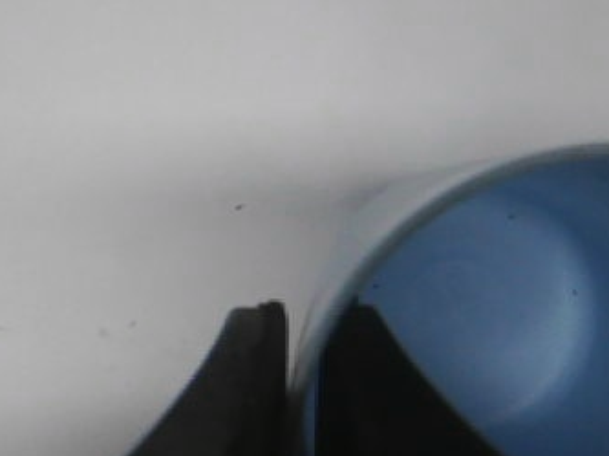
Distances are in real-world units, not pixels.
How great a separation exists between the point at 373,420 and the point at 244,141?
126 mm

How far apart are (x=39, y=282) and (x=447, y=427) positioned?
139 millimetres

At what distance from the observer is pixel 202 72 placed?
0.207 meters

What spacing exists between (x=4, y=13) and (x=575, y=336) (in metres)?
0.145

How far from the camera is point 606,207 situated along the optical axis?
0.603 ft

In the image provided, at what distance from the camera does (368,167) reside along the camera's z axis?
209 mm

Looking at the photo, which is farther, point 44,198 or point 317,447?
point 44,198

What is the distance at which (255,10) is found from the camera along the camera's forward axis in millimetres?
207

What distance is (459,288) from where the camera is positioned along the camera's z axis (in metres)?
0.195

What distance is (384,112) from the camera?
20.9 cm

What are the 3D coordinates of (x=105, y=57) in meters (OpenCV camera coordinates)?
(-0.046, -0.039, 0.205)

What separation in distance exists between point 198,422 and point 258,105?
12.6 centimetres

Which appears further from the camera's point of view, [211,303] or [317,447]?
[211,303]

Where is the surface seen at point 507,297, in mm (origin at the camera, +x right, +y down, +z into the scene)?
(44, 15, 194)

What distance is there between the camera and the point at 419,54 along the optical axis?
0.209 m

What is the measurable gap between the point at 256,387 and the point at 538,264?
109 millimetres

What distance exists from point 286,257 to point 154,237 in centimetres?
3.1

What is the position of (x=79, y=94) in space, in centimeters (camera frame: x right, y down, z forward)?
(-5.2, -3.1, 20.5)

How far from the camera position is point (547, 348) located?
194 mm

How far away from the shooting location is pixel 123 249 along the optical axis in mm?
207

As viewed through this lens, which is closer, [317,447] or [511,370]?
[317,447]
